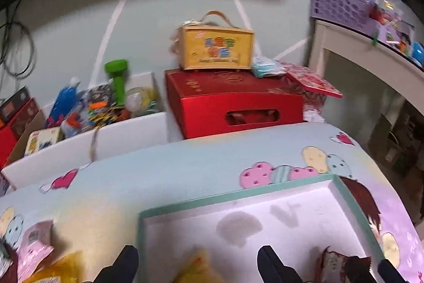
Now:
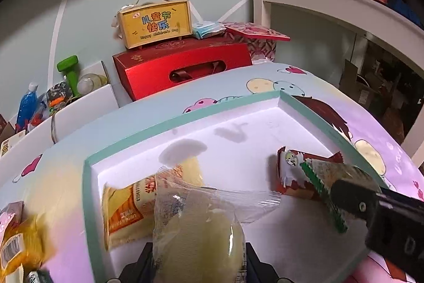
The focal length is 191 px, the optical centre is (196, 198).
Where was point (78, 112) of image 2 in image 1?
[125, 134]
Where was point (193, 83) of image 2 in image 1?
[249, 134]
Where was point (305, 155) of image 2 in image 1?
[344, 259]
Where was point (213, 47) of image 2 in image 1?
[272, 94]
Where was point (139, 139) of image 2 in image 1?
[200, 205]
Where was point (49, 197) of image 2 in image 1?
[86, 232]
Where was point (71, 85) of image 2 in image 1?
[117, 92]
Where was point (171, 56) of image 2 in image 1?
[231, 95]
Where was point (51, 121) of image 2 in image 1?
[92, 136]
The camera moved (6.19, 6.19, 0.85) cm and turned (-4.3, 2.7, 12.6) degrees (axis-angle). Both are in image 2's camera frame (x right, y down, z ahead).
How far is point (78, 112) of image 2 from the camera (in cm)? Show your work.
In image 1: (125, 134)
Lens distortion: too large to triangulate
Depth: about 29.7 cm
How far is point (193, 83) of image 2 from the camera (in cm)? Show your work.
In image 1: (249, 134)
Lens distortion: too large to triangulate
Depth: about 32.5 cm
